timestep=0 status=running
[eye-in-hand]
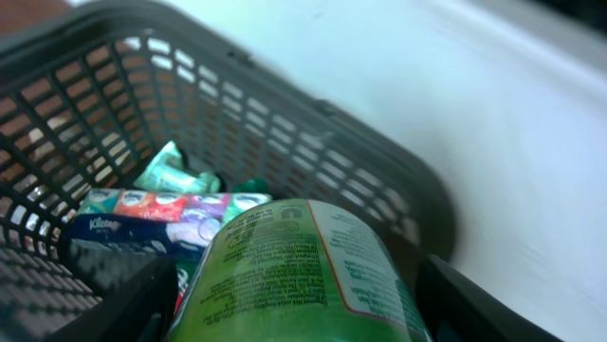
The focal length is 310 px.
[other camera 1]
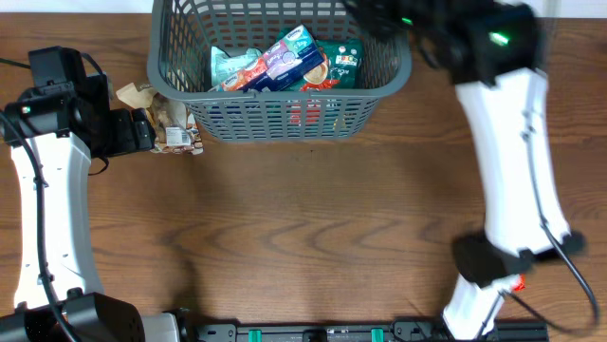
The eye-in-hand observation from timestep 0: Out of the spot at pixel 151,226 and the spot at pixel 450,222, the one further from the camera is the spot at pixel 151,226.
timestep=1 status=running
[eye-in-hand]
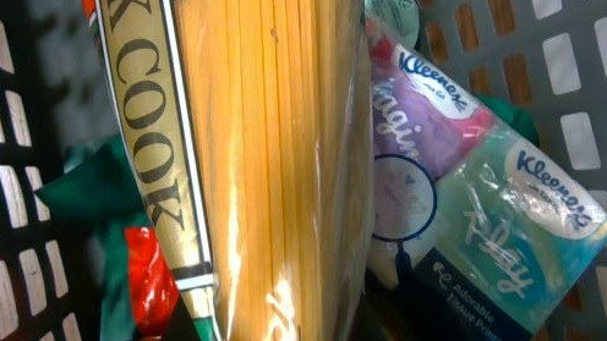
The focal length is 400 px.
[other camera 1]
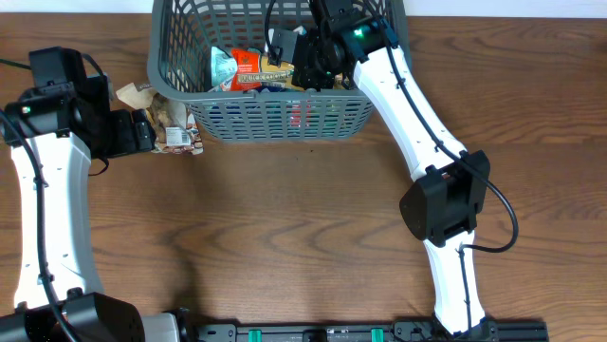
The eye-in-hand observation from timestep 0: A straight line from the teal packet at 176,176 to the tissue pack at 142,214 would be 9.6 cm long.
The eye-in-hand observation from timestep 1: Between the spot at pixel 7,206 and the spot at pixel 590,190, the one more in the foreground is the spot at pixel 7,206.
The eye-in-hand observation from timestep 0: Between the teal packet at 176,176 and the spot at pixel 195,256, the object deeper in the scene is the teal packet at 176,176.
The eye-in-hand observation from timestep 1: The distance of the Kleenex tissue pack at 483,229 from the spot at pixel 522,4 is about 12.6 cm.
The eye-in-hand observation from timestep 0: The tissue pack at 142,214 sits 37.6 cm from the camera.
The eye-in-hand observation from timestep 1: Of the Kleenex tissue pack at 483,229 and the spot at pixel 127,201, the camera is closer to the Kleenex tissue pack at 483,229.
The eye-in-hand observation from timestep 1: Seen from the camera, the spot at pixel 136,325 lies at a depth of 19.4 cm.
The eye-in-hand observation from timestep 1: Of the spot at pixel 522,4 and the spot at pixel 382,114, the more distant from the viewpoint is the spot at pixel 522,4.
